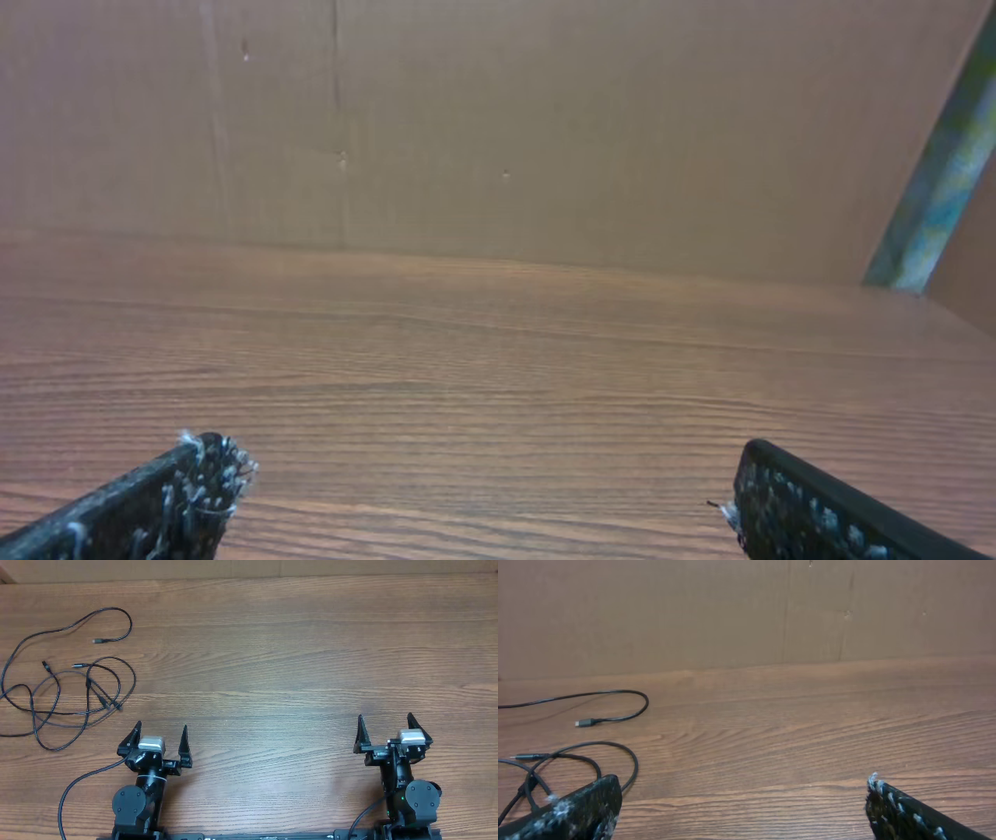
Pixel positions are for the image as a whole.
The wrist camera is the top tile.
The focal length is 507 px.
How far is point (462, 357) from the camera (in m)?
0.44
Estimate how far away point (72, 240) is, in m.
0.61
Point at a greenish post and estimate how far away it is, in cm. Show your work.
Location: (934, 156)
Opposite edges: (927, 141), (986, 168)
Size in pixels = √((986 − 927)² + (168 − 141)²) = 65 px
True size ≈ 7.5 cm
Distance = focal length × true size ÷ size in pixels = 507 × 7.5 ÷ 65 = 58.5 cm
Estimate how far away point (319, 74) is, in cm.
54.9
